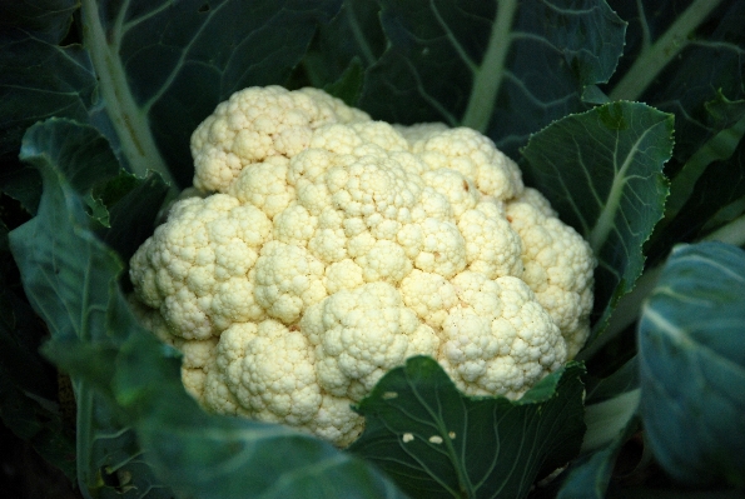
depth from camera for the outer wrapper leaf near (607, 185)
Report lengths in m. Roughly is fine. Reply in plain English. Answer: The distance between the camera and the outer wrapper leaf near (607, 185) comes out to 0.46 m.
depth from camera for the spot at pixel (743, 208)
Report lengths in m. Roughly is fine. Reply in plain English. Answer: The distance between the camera and the spot at pixel (743, 208) comes out to 0.48 m.
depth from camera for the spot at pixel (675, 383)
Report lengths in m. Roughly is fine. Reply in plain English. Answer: The distance between the camera and the spot at pixel (675, 383) comes out to 0.34 m.
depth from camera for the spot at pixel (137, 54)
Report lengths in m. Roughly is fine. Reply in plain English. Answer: The distance between the camera and the spot at pixel (137, 54) comes out to 0.47 m.
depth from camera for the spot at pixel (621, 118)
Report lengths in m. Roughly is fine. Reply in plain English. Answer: The distance between the camera and the spot at pixel (621, 118) comes out to 0.43 m.
